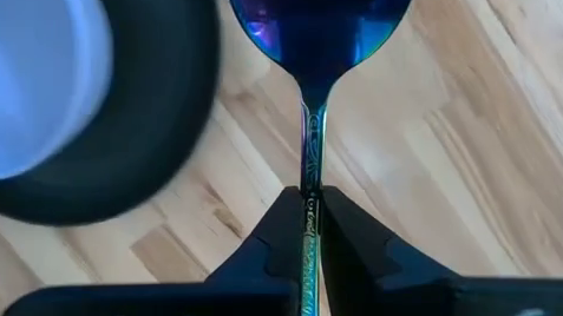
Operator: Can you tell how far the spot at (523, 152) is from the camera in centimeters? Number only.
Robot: 25.3
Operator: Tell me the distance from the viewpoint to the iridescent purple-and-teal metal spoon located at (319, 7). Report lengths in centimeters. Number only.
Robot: 9.0
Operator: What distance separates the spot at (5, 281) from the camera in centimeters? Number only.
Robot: 32.6
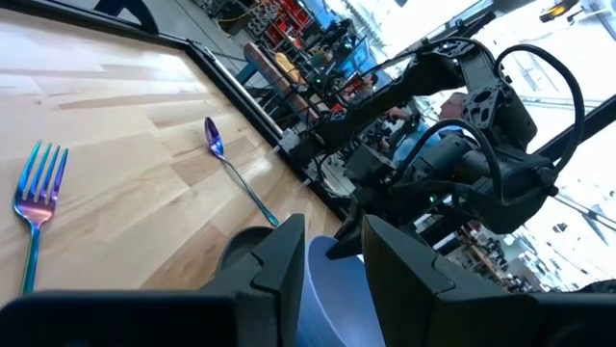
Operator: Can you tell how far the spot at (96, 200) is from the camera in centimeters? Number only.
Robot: 27.2
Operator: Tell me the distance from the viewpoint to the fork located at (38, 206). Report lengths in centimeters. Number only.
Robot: 22.6
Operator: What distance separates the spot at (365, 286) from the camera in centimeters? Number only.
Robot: 38.1
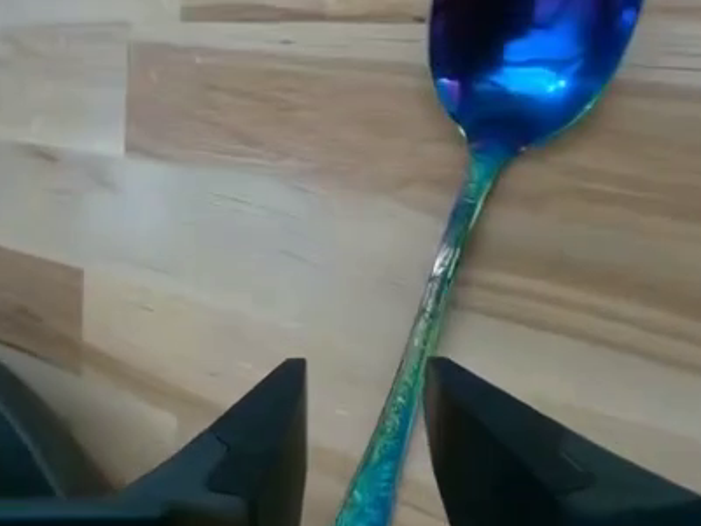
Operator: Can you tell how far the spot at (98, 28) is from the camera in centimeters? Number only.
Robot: 19.6
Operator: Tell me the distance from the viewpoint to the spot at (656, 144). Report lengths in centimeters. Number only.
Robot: 13.2
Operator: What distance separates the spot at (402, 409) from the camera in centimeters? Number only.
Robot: 16.2
